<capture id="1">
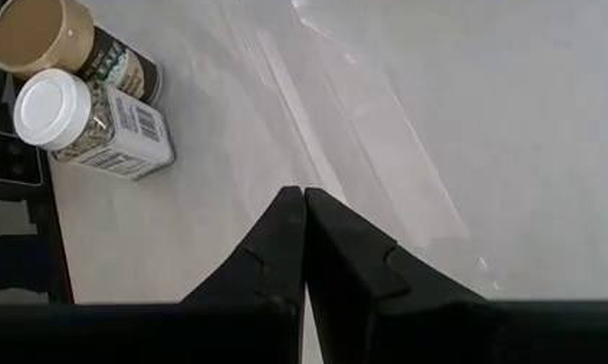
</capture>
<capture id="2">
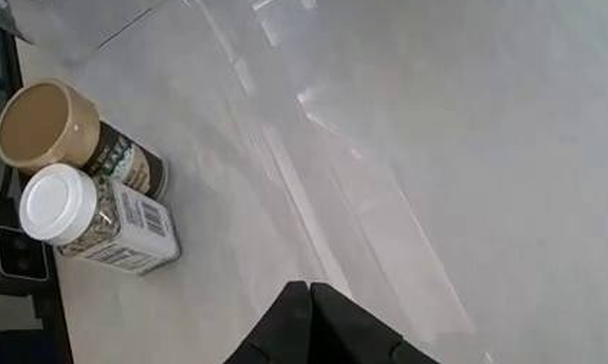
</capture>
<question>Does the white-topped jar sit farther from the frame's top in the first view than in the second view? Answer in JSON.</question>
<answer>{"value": "no"}</answer>
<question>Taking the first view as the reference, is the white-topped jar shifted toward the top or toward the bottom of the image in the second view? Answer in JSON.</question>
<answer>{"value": "toward the bottom"}</answer>
